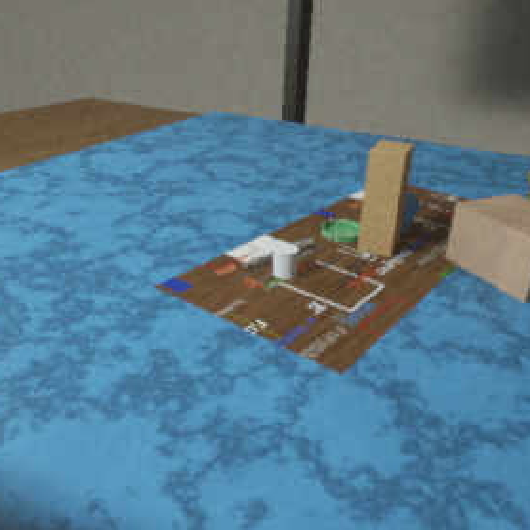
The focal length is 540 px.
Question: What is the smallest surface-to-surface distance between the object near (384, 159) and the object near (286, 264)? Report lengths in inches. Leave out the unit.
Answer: 3.5

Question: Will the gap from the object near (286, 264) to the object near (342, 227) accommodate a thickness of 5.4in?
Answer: no

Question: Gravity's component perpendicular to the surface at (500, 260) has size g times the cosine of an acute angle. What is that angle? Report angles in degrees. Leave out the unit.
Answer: 90

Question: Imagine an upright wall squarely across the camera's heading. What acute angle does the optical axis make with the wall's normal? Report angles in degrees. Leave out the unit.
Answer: 26

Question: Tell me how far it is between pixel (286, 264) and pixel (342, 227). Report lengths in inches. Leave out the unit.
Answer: 6.0

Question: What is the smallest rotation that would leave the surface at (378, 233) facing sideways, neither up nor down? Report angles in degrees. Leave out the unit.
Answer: 0

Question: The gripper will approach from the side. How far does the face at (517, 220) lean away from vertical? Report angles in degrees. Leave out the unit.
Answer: 88

